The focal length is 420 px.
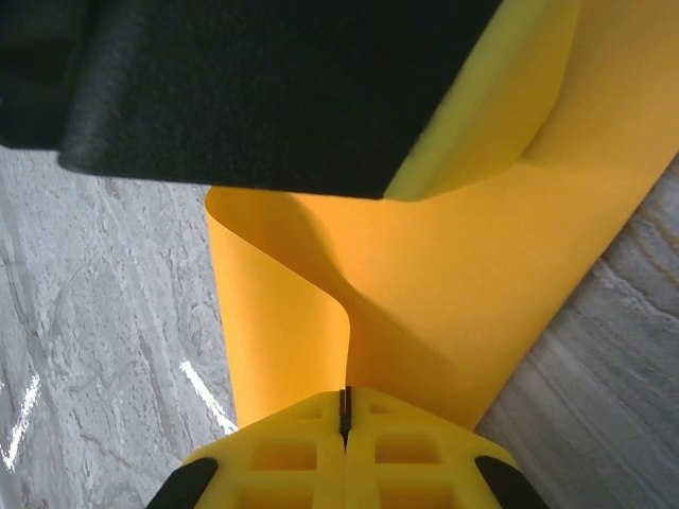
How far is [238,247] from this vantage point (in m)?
0.112

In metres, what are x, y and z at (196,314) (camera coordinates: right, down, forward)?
(-0.048, 0.020, 0.139)

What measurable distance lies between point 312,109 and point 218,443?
0.056 m

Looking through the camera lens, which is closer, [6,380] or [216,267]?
[216,267]

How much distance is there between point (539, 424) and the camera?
0.081m

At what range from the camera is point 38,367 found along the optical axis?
20.2cm

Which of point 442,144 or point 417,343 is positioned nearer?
point 442,144

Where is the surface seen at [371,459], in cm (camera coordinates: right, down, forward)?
(0.5, 3.1, 6.3)

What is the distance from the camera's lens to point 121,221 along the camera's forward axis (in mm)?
168

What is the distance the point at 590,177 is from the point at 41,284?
23.6cm

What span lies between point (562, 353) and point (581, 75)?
5.3 cm

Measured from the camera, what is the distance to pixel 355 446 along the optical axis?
6.6 centimetres

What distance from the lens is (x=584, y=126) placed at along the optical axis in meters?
0.077

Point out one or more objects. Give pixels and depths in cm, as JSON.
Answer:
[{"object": "veined counter", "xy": [96, 308], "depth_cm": 17.5}]

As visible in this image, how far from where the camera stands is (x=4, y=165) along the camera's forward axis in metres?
0.241

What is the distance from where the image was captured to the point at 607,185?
0.246 feet

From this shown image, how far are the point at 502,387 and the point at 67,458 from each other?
192 mm

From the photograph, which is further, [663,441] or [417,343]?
[417,343]
